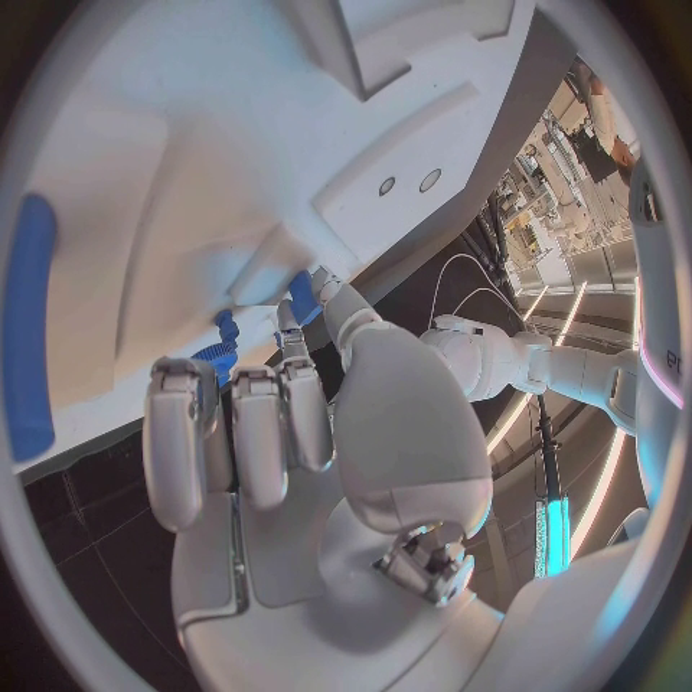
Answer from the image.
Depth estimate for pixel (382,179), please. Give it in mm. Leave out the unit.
95
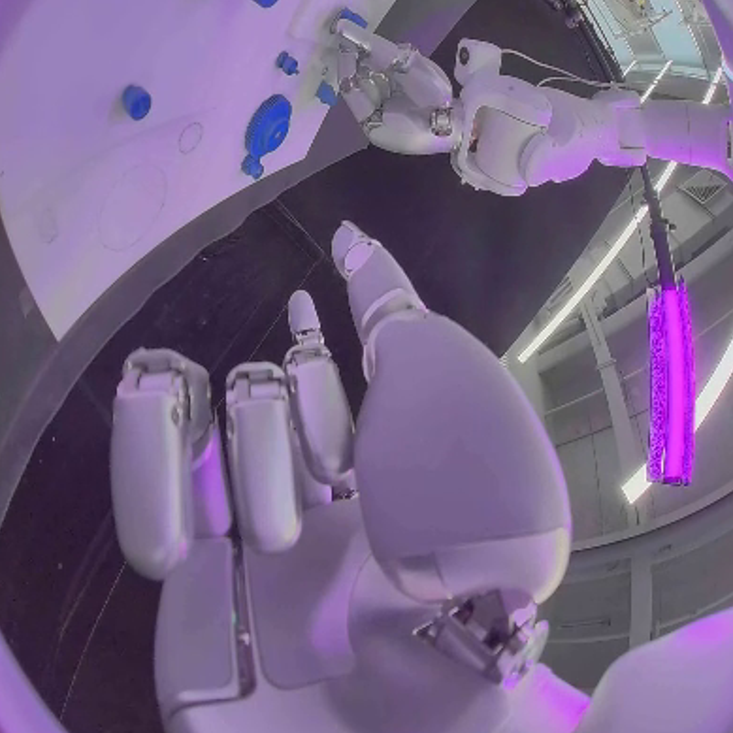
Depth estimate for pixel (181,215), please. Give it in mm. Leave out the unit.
192
